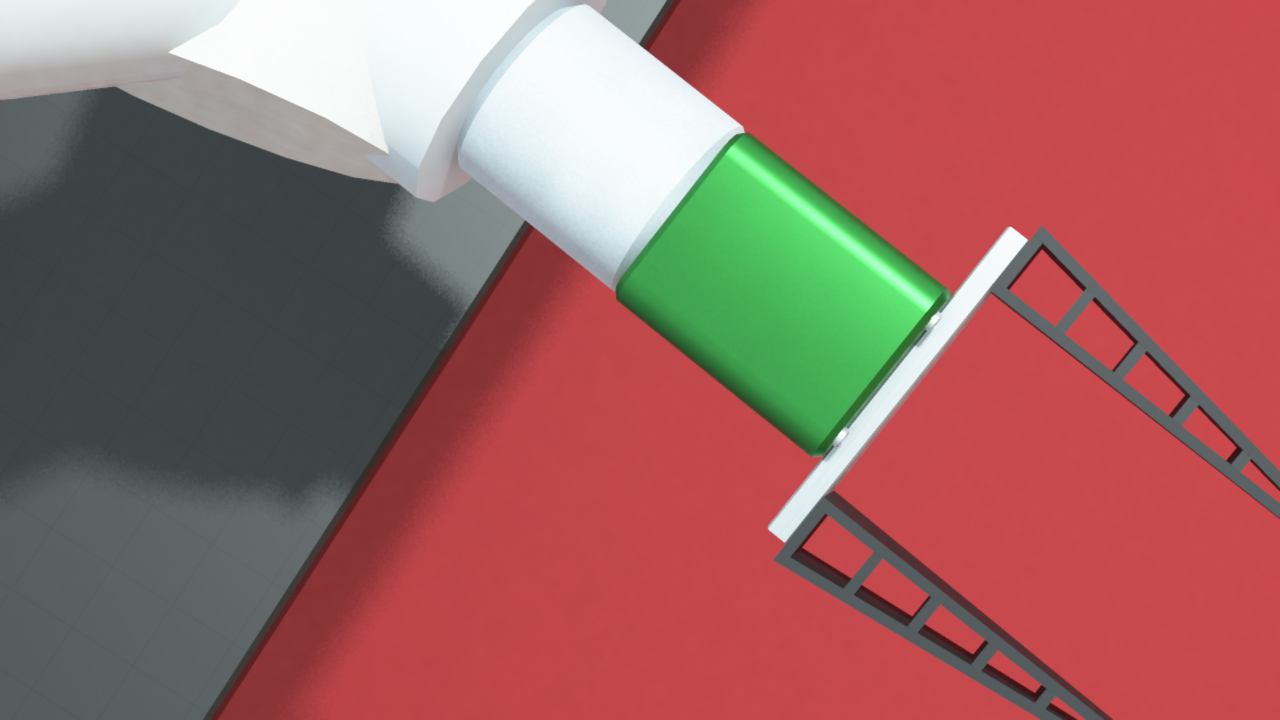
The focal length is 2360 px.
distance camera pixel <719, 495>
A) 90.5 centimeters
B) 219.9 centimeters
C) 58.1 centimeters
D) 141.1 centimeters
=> D
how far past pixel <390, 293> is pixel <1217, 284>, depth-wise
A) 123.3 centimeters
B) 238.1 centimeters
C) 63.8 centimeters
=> C
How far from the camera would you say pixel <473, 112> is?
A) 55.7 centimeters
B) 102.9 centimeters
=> A
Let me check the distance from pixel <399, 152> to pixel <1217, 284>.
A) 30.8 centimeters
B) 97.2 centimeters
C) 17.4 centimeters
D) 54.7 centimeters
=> B
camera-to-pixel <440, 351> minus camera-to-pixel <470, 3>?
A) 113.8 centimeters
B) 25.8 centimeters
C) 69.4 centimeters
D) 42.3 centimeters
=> B
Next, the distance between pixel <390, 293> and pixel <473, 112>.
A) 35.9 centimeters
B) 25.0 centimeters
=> B
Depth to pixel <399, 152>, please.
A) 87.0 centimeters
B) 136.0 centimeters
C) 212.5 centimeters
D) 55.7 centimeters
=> D
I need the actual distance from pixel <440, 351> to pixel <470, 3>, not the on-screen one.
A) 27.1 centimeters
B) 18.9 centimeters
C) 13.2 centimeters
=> A
